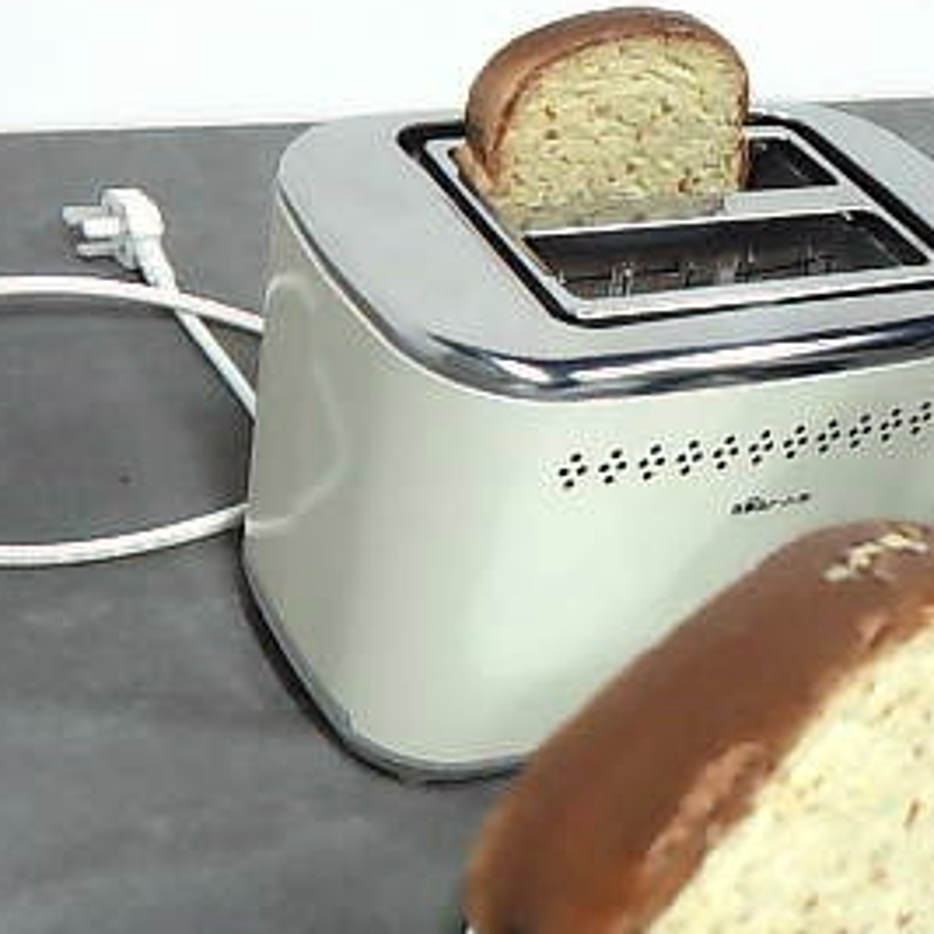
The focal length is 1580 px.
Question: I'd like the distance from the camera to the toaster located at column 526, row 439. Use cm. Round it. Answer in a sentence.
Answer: In camera coordinates, the toaster located at column 526, row 439 has a depth of 44 cm.

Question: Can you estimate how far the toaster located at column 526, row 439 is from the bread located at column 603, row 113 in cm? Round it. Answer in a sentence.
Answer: distance from the bread located at column 603, row 113 to the toaster located at column 526, row 439 is roughly 13 cm

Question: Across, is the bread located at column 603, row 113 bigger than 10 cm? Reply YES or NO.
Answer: NO

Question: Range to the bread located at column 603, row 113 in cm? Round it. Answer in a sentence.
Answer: The bread located at column 603, row 113 has a depth from the camera of 50 cm.

